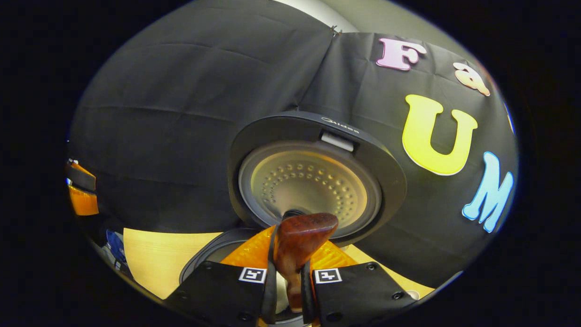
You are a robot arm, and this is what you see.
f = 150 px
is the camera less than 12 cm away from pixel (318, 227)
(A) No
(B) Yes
B

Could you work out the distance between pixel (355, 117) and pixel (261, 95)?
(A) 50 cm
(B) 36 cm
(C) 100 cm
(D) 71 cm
A

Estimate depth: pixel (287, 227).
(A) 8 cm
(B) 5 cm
A

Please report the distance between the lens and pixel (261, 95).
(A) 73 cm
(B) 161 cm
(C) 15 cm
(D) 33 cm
A

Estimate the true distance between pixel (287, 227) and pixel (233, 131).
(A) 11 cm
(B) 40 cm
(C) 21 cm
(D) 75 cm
D

